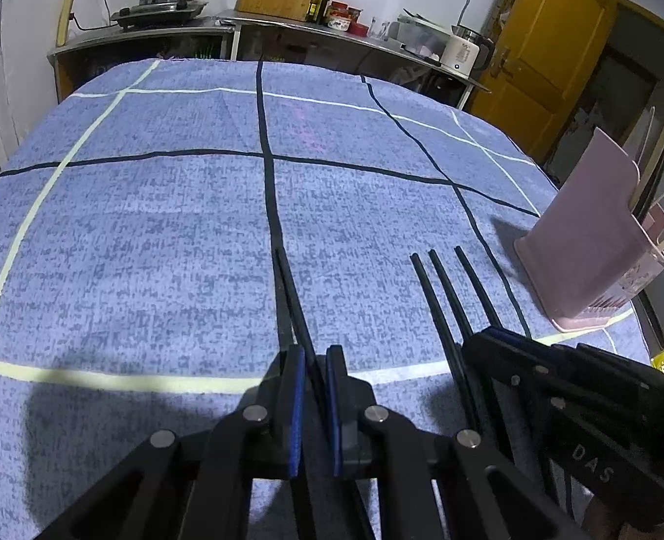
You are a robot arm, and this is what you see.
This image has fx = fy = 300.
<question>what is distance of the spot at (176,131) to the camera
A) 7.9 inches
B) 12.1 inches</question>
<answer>A</answer>
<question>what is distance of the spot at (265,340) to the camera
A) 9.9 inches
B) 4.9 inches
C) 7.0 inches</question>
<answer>B</answer>
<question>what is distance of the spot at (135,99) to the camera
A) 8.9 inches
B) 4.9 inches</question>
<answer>A</answer>
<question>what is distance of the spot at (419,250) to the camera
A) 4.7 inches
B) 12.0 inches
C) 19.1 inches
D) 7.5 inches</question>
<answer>D</answer>
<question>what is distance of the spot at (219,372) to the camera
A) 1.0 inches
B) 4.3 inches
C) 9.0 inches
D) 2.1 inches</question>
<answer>B</answer>
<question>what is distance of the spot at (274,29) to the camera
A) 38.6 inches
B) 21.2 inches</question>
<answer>A</answer>
